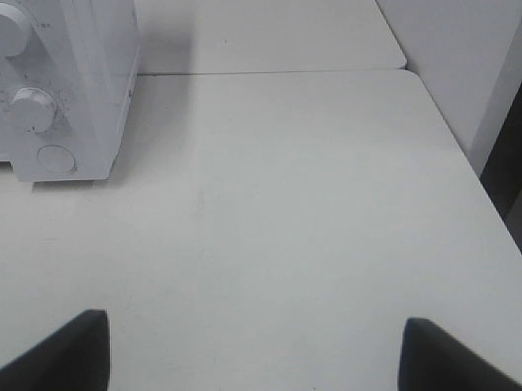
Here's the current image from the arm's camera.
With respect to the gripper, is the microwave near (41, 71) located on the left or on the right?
left
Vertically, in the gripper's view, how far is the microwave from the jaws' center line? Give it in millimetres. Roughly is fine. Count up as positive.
37
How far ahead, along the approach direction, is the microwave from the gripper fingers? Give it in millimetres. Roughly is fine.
352
